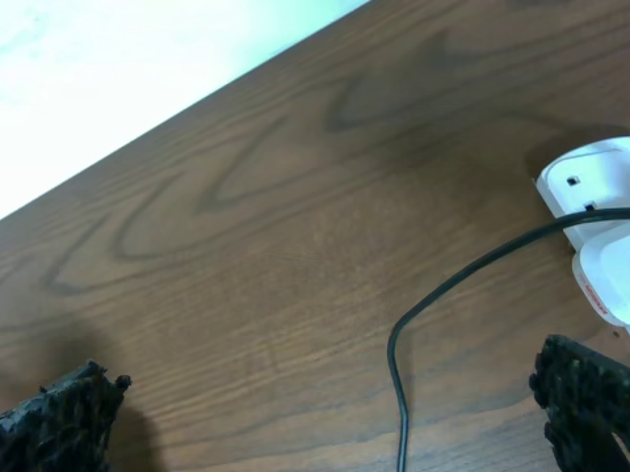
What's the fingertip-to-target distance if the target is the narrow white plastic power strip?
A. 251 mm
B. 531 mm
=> A
